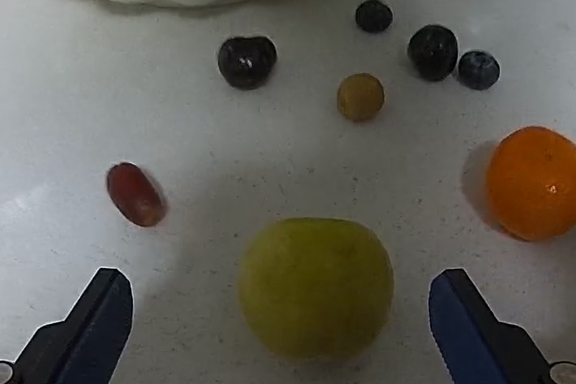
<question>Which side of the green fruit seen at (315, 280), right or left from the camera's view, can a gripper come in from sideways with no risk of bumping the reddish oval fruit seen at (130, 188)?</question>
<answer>right</answer>
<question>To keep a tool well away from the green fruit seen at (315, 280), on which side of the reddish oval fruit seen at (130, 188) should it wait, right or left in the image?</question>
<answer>left</answer>
